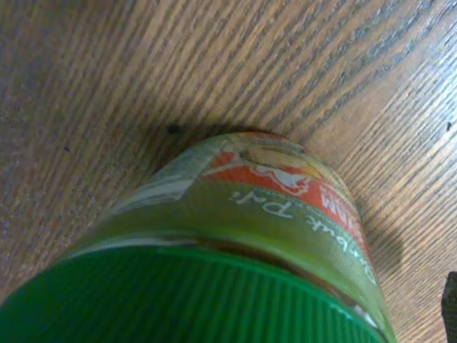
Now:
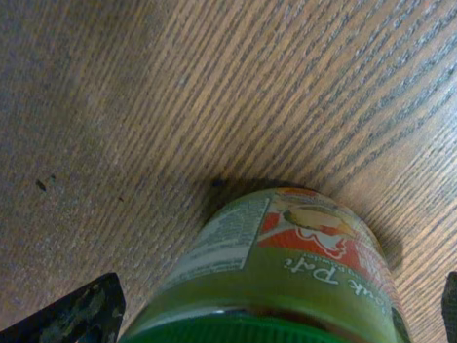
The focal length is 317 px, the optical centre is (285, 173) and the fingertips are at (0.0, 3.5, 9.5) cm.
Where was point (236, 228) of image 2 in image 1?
[183, 166]
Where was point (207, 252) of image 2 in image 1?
[145, 189]
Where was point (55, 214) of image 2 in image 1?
out of view
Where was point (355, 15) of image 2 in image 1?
out of view
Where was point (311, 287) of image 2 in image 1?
[259, 219]
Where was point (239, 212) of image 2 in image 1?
[191, 154]
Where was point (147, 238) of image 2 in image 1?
[100, 193]
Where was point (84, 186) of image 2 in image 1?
[23, 134]
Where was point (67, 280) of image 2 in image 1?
[14, 242]
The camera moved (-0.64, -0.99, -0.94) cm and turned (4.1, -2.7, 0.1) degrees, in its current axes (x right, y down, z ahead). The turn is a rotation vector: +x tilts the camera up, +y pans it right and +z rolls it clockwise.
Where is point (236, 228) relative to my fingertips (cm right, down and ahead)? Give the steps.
In image 1: (183, 166)
Lens distortion: small
With the camera's turn undone = (183, 166) rotated by (-4.1, 2.7, -0.1) degrees = (199, 189)
Disparity in y = 189 − 228 = -39 px
Pixels from centre = 189 − 173 = 16 px
Depth = (focal length × move down − pixels from centre × move ahead) / disparity = (317 × (-0.99) − 16 × (-0.94)) / (-39) = (-313.83 − (-15.04)) / (-39) = -298.79 / (-39) = 7.7 cm
Right of the camera = (x − centre x) × depth / focal length = (236 − 285) × 7.7 / 317 = -1.2 cm
Down from the camera = (y − centre y) × depth / focal length = (228 − 173) × 7.7 / 317 = 1.3 cm
From the fingertips = (right, down, depth) − fingertips = (-1.2, 1.3, 7.7) − (0.0, 3.5, 9.5) = (-1.2, -2.2, -1.8) cm
Would the fingertips close on that exact spot? no
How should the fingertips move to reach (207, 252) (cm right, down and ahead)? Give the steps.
In image 1: (145, 189)
Lens distortion: small
With the camera's turn undone = (145, 189) rotated by (-4.1, 2.7, -0.1) degrees = (162, 212)
Disparity in x = 162 − 207 = -45 px
Pixels from centre = 162 − 285 = -123 px
Depth = (focal length × move right − pixels from centre × move ahead) / disparity = (317 × (-0.64) − (-123) × (-0.94)) / (-45) = (-202.88 − 115.62) / (-45) = -318.5 / (-45) = 7.1 cm
Right of the camera = (x − centre x) × depth / focal length = (207 − 285) × 7.1 / 317 = -1.7 cm
Down from the camera = (y − centre y) × depth / focal length = (252 − 173) × 7.1 / 317 = 1.8 cm
From the fingertips = (right, down, depth) − fingertips = (-1.7, 1.8, 7.1) − (0.0, 3.5, 9.5) = (-1.7, -1.7, -2.4) cm
Would the fingertips close on that exact spot? no
